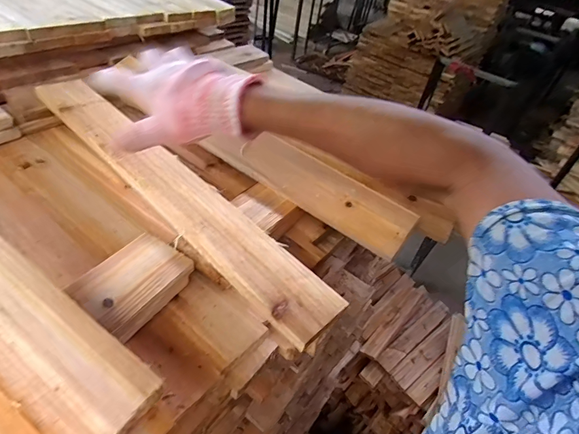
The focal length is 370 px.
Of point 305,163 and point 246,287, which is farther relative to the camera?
point 305,163

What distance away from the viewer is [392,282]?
5.315 feet

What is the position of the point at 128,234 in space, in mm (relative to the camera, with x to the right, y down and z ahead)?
(-176, 19, 404)

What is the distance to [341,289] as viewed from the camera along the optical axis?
58.2cm

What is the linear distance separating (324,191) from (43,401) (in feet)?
1.048

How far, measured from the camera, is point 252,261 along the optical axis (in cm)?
35.5

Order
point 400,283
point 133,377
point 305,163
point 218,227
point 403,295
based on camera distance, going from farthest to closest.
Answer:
point 400,283
point 403,295
point 305,163
point 218,227
point 133,377

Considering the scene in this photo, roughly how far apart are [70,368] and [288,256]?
0.658 feet

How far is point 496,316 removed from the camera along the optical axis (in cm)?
24.8

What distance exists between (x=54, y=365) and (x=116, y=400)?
4.7cm

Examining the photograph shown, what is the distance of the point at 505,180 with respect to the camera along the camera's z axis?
0.300m

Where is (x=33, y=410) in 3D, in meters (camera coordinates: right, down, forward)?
(-0.149, 0.113, 0.216)

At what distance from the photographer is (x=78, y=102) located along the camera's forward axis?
0.490 metres

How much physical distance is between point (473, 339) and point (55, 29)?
2.159 feet

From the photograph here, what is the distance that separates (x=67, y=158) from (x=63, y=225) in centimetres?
12.9

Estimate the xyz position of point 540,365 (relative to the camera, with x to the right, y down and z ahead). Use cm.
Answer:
(14.5, 8.6, 21.6)

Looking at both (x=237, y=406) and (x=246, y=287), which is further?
(x=237, y=406)

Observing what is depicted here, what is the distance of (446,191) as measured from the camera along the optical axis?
31.6 centimetres

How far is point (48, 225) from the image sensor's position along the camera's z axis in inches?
15.37

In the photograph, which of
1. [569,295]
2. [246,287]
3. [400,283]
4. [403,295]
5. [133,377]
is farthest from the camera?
[400,283]

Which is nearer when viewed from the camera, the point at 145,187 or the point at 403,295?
the point at 145,187

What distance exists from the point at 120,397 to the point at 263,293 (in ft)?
0.448

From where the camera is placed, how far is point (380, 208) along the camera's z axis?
42.6 centimetres
